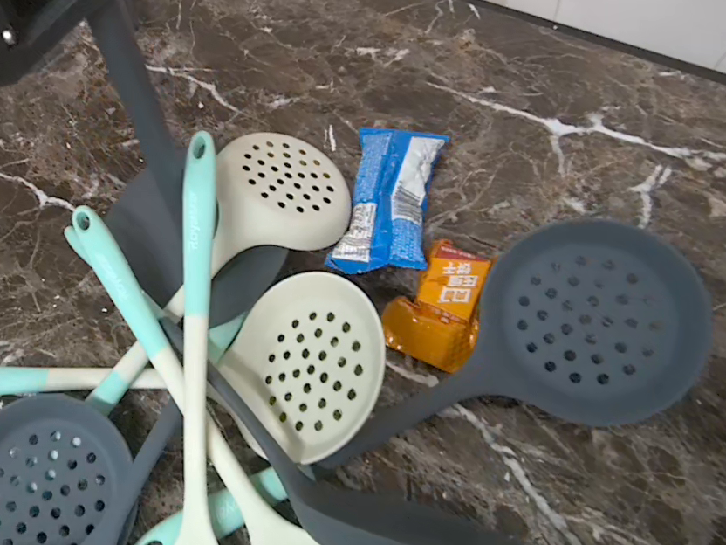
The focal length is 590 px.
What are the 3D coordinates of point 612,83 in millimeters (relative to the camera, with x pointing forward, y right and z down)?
(509, 176, -134)

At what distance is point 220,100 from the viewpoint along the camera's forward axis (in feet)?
1.60

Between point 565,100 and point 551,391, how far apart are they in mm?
227

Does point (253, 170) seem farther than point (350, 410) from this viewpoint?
Yes

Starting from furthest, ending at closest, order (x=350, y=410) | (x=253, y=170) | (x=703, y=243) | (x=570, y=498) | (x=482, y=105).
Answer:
(x=482, y=105) → (x=703, y=243) → (x=253, y=170) → (x=570, y=498) → (x=350, y=410)

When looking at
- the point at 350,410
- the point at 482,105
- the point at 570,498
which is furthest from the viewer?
the point at 482,105

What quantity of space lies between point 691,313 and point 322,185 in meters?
0.20

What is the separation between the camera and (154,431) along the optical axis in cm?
31.8

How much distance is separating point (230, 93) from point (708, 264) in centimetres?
34.6

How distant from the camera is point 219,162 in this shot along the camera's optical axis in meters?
0.38

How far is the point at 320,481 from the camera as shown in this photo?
33.7 cm

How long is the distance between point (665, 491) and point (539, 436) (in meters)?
0.06

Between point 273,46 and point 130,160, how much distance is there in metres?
0.17

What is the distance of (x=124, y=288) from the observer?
1.003ft

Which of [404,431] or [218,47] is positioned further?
[218,47]

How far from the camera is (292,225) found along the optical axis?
0.38 m

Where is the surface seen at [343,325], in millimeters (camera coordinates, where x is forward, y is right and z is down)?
(350, -14, 28)

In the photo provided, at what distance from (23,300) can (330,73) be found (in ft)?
1.01

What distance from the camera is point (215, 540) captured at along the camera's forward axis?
0.30 meters

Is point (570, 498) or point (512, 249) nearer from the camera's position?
point (570, 498)

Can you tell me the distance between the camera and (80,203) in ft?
1.40

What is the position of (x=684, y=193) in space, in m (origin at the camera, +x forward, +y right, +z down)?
(0.457, 0.196, -0.050)

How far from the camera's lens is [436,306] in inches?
15.10
